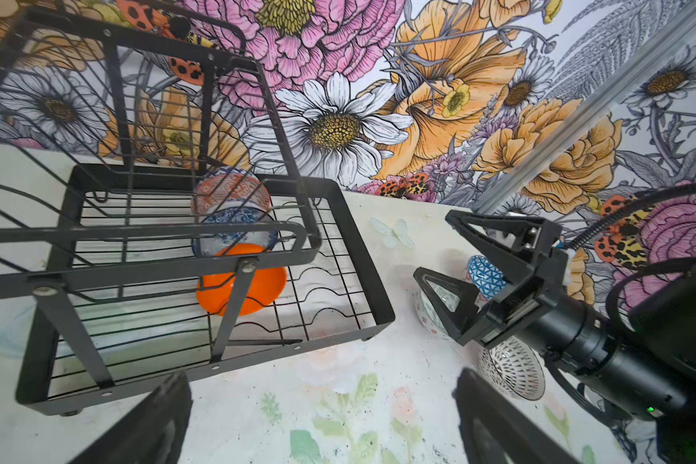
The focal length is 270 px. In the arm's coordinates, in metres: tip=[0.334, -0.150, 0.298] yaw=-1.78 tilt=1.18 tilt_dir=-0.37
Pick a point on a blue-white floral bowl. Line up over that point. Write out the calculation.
Blue-white floral bowl: at (242, 214)
Spot straight below the gripper: (234, 445)
Error right in the image ≈ -0.048 m (measured parallel to the ground, though from here the point appears right of the landing spot)
Error up in the image ≈ 0.228 m
Image right, in the arm's axes = (cos(yaw), sin(yaw)) = (cos(-1.78), sin(-1.78)) = (-0.208, -0.978)
Image up, in the arm's axes = (-sin(yaw), cos(yaw)) = (0.978, -0.208)
Move = error right × image right + error up × image up = -0.048 × (-0.208, -0.978) + 0.228 × (0.978, -0.208) = (0.233, 0.000) m
Target = tip + move = (0.334, -0.150) + (0.233, 0.000) = (0.567, -0.150) m
Length of the move = √(0.233² + 0.000²) = 0.233 m
Lined up already (within 0.02 m)? 0.233 ≥ 0.02, so no
